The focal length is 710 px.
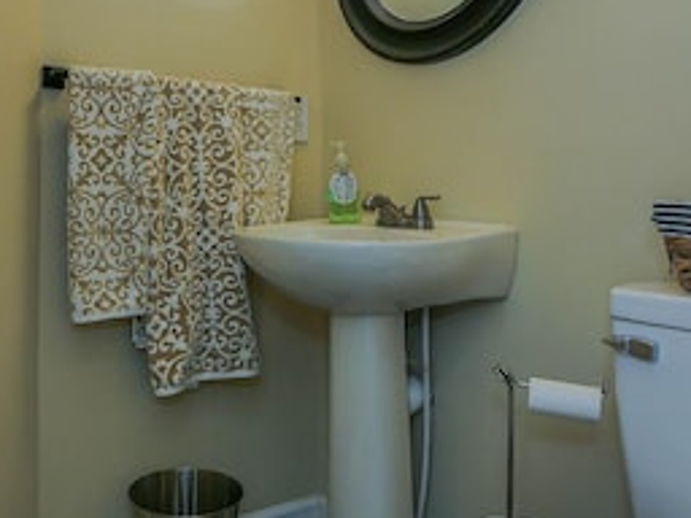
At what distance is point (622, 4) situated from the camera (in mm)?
1325

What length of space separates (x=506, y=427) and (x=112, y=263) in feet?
2.90

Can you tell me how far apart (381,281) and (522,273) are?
34 centimetres

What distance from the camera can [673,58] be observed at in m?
1.27

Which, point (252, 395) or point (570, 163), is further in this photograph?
point (252, 395)

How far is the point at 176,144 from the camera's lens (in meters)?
1.52

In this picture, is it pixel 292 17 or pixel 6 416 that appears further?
pixel 292 17

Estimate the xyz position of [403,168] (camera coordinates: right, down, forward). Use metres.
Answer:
(0.12, -0.22, 1.73)

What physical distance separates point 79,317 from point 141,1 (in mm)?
736

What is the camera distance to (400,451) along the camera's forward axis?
5.02ft

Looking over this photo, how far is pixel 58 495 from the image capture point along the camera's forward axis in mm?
1494

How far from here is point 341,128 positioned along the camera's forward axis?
6.17 feet

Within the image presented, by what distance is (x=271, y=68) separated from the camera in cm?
183

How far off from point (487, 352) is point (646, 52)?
65 cm

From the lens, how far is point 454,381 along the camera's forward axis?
1655 mm

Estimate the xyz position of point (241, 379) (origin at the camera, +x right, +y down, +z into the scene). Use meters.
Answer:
(-0.27, 0.29, 1.76)

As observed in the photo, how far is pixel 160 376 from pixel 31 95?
66 centimetres

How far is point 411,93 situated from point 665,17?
565 millimetres

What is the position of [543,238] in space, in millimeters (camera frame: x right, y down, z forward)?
(364, -44, 1462)

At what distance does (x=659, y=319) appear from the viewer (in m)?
1.10
